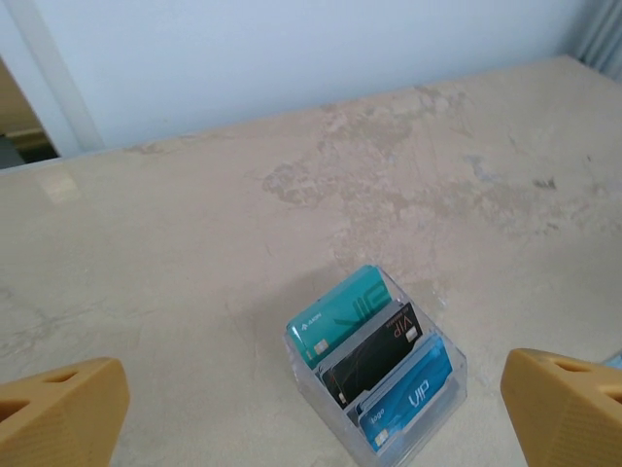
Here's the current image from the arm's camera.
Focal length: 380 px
How far does the surface at (x=352, y=374) lie from the point of view of this shot? Roughly is fine. -> 27 centimetres
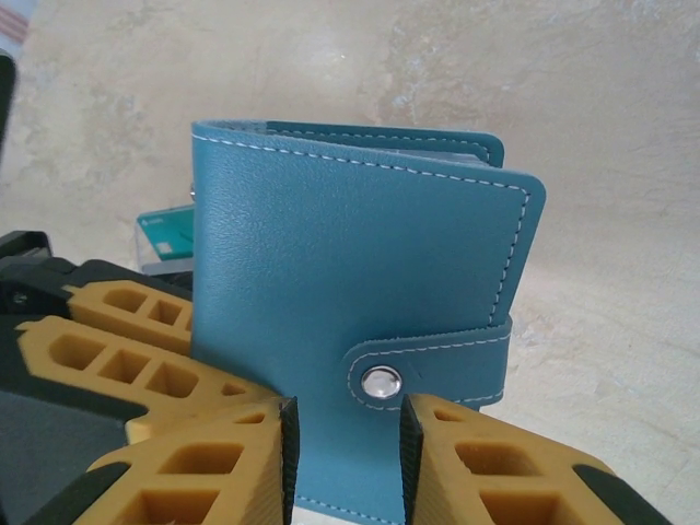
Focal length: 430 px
How far does the surface at (x=168, y=416) lie from the point of view of this shot? Roughly is fine. -> 9 centimetres
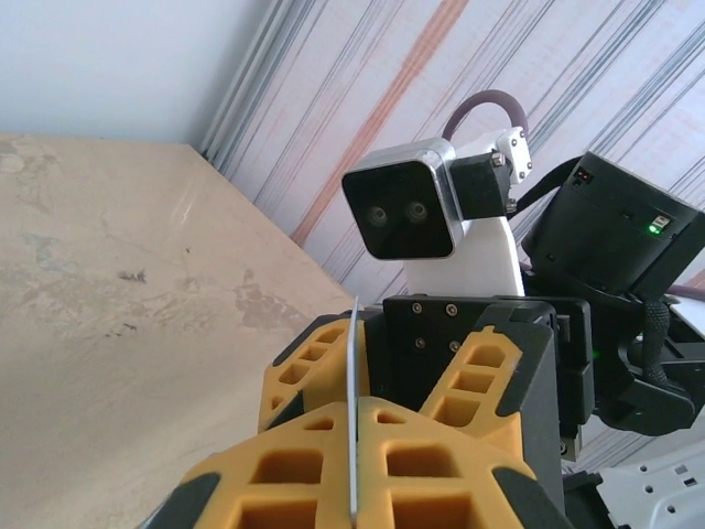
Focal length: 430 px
How far does the surface at (x=76, y=131) lie from the point of view of this shot? Roughly is fine. -> 68 centimetres
